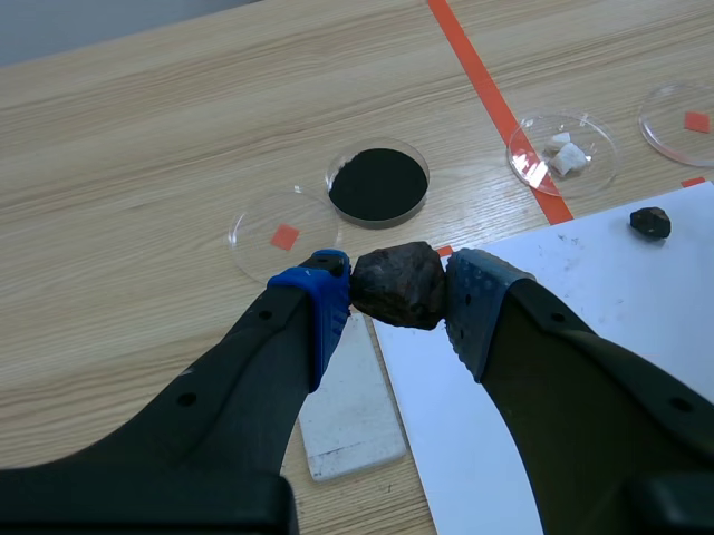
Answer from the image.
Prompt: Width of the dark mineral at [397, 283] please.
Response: roughly 3.2cm

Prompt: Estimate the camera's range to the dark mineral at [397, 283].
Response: roughly 13.9cm

